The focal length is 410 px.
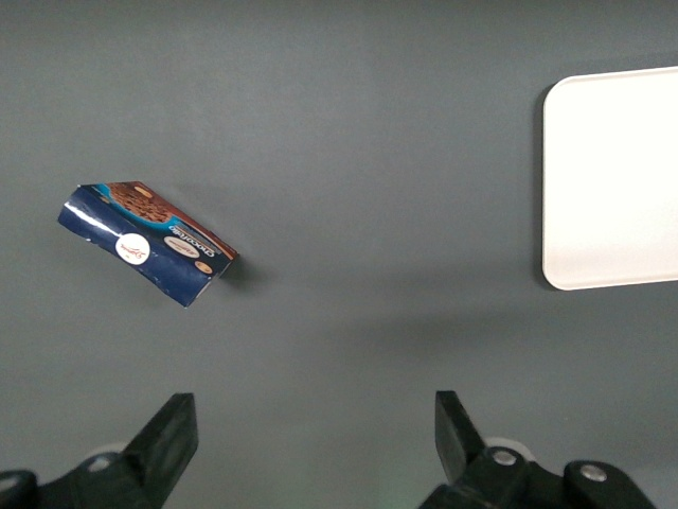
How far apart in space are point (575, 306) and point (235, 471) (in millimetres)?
514

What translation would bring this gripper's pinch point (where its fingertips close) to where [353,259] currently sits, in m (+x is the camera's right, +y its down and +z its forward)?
(0.026, -0.053, 0.337)

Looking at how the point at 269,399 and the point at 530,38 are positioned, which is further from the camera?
the point at 269,399

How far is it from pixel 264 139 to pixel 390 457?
0.457m

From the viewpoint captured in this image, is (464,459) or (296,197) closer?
(464,459)

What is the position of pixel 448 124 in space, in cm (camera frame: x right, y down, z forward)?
(11.9, -15.1, 45.7)

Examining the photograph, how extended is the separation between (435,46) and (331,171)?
0.173 meters

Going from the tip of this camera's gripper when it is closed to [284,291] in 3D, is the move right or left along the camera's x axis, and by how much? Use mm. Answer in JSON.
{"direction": "left", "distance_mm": 59}

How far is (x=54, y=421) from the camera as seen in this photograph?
21.43 inches

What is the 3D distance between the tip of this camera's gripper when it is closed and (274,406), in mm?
423

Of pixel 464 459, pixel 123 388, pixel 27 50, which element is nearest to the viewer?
pixel 464 459

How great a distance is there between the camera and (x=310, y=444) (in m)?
0.570

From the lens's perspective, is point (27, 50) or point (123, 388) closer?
point (27, 50)

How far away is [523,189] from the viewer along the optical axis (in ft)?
1.581

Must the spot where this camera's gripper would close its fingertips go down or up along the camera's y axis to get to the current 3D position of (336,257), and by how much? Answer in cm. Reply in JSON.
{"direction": "up", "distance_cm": 5.6}

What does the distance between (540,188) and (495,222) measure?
6.5 cm

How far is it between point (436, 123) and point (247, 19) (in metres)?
0.229

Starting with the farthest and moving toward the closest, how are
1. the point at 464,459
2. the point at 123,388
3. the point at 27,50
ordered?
1. the point at 123,388
2. the point at 27,50
3. the point at 464,459

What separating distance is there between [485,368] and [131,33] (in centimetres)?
57.2

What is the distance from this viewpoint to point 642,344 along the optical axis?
548 mm

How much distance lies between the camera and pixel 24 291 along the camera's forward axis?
0.497 m

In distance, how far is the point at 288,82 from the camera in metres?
0.442

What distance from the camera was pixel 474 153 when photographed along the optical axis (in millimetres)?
466

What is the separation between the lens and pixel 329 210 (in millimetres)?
482

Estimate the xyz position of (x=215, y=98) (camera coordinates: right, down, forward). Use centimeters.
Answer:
(-13.7, -17.5, 44.3)

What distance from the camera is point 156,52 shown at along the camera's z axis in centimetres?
42.9

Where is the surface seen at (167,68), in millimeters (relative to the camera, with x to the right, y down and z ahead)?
(-185, -203, 433)
